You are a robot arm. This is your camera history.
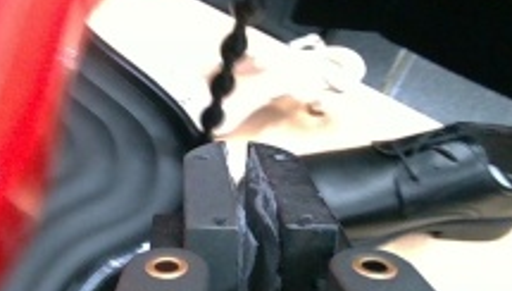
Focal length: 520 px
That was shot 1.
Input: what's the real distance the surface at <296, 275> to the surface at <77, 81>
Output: 27.9 centimeters
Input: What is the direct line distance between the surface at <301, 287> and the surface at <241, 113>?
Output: 42.4 centimeters
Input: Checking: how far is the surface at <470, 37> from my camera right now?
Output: 139.8 centimeters
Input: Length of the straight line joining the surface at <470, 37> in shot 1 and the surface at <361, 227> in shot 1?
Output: 110.7 centimeters
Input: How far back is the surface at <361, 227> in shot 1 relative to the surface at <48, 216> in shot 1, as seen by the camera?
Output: 15.0 centimeters
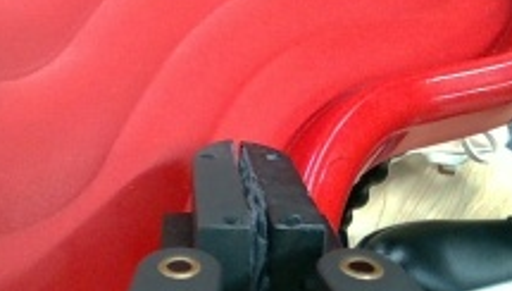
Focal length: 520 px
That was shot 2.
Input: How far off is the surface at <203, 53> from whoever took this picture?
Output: 12.9 centimeters
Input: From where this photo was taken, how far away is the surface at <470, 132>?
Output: 16.7 centimeters
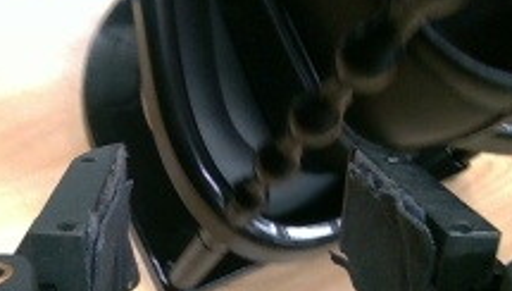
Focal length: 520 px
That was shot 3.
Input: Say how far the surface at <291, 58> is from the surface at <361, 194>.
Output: 10.6 centimeters
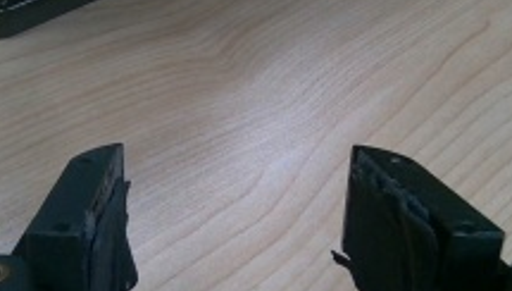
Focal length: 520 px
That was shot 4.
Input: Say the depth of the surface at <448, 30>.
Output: 26.0 centimeters
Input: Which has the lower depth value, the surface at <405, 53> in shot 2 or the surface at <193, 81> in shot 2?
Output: The surface at <193, 81> in shot 2
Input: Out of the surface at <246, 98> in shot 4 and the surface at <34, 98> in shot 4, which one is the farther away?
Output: The surface at <246, 98> in shot 4
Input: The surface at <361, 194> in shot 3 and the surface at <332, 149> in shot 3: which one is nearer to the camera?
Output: The surface at <361, 194> in shot 3
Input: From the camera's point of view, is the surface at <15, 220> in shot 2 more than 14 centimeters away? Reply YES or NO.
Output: NO
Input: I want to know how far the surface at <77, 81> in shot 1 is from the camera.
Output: 32.5 centimeters
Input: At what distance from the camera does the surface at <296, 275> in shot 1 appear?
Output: 8.2 centimeters
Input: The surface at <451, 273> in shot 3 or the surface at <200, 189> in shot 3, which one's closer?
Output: The surface at <451, 273> in shot 3
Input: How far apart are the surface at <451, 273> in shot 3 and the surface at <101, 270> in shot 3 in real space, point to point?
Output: 5.3 centimeters
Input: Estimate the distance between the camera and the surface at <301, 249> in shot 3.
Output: 22.2 centimeters
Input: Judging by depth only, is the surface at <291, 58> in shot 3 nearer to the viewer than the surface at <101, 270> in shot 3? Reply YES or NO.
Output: NO
